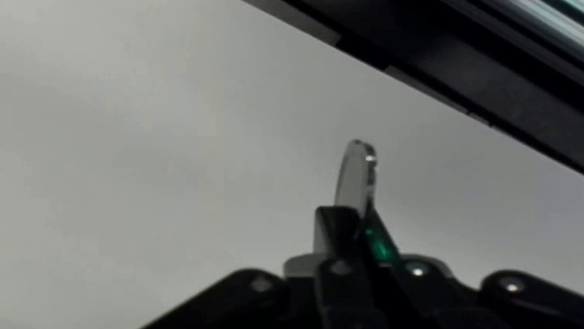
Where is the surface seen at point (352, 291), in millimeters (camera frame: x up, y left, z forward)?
(-26, -12, 119)

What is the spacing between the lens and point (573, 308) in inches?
4.60

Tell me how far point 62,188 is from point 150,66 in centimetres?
8.9

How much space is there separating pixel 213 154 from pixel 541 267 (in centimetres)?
21.6

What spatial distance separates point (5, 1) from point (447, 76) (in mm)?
297

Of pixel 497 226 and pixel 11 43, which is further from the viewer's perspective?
pixel 497 226

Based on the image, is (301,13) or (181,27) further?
(301,13)

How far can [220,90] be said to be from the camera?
0.345 metres

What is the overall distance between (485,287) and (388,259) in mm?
22

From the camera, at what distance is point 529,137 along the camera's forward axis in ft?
1.411

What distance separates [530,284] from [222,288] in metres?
0.064

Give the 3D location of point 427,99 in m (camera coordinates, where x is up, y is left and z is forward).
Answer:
(0.041, -0.085, 0.373)

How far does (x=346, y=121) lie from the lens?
359mm

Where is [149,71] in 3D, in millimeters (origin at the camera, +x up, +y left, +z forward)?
(56, 86, 337)

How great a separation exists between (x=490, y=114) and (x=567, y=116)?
0.058 meters

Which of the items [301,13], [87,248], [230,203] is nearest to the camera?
[87,248]

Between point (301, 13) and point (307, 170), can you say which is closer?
point (307, 170)

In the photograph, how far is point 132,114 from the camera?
0.331 metres

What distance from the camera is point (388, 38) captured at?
0.418m

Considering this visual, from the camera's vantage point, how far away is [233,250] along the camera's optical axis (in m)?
0.330

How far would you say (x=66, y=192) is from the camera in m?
0.316

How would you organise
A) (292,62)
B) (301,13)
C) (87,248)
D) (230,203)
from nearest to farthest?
(87,248), (230,203), (292,62), (301,13)

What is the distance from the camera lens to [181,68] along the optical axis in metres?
0.342
